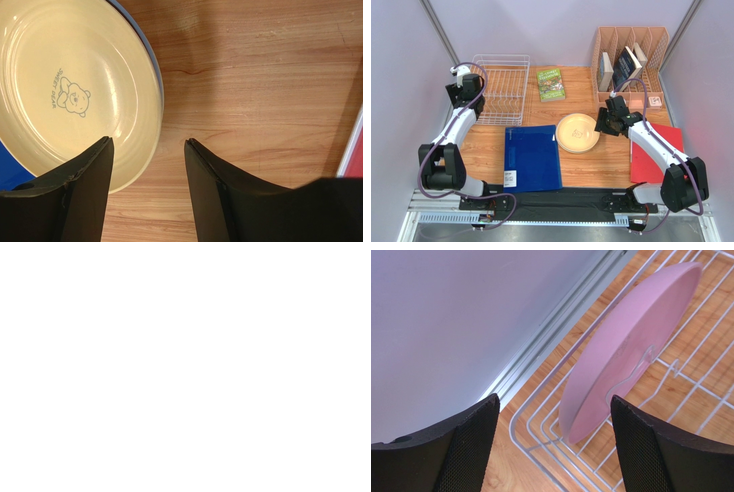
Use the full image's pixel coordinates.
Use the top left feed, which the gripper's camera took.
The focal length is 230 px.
What's the sideways correction so the jaws line up with the pale yellow plate at pixel (28,51)?
Options: 11.9 cm to the right | 11.9 cm to the left
Answer: 11.9 cm to the left
How far is it, along the gripper's heading, from the fingertips to the pale yellow plate at pixel (28,51)?
Options: 4.7 cm | 3.1 cm | 11.4 cm | 7.3 cm
Answer: 11.4 cm
